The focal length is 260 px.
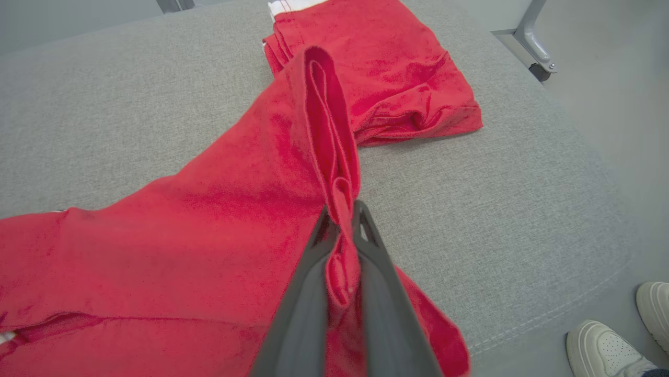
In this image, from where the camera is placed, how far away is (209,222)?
0.570 feet

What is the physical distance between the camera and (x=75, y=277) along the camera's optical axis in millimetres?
163

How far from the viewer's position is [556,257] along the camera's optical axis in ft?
0.621

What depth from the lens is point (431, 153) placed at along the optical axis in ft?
0.740

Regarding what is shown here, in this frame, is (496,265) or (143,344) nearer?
(143,344)

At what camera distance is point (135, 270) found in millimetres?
164

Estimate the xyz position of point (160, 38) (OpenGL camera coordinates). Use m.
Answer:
(-0.207, 0.178, -0.304)

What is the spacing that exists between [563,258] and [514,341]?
7.4cm

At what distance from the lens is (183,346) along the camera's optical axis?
0.154 metres

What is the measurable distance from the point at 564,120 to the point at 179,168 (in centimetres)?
36.1

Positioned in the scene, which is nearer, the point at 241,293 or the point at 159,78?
the point at 241,293

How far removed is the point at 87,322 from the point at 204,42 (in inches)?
11.38

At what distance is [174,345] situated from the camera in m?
0.154

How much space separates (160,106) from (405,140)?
234mm

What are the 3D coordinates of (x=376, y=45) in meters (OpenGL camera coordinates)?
(0.039, 0.126, -0.231)

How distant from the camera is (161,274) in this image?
0.163 m

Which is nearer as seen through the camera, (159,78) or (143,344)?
(143,344)

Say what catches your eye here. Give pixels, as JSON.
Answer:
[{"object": "floor", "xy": [616, 104]}]
